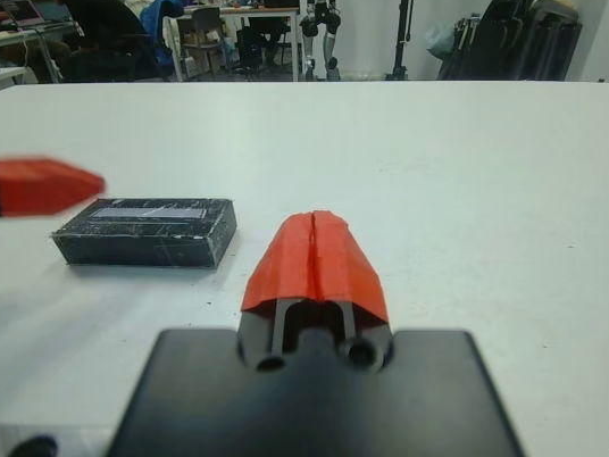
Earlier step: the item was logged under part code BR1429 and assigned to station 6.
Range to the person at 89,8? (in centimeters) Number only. 211
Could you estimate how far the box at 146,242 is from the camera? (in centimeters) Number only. 23
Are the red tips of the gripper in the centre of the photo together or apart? Together
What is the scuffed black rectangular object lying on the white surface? It is a black box with worn edges and a greyish strip on top.
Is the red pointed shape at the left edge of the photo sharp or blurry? The red shape at the left edge is blurry.
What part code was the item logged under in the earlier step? Part code BR1429
